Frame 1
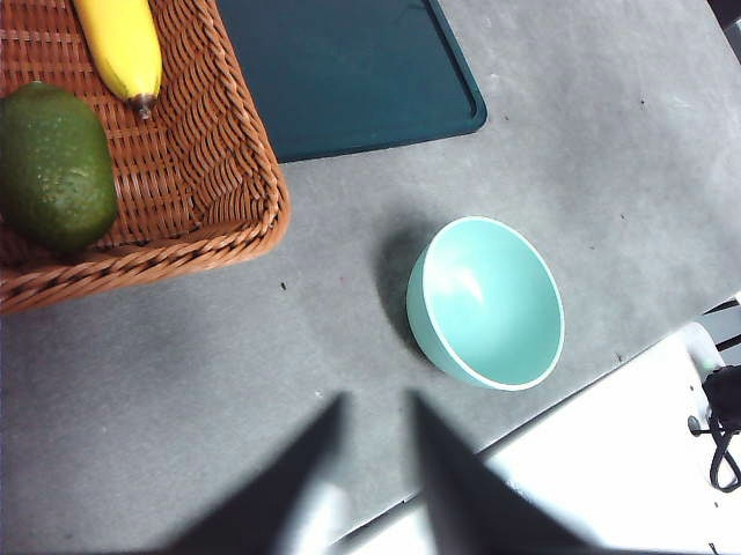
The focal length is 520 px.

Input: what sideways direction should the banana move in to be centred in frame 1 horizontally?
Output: right
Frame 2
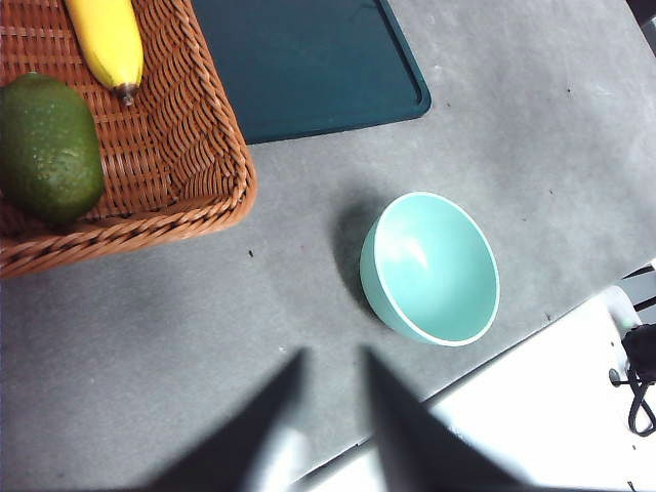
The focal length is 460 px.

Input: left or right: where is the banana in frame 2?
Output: left
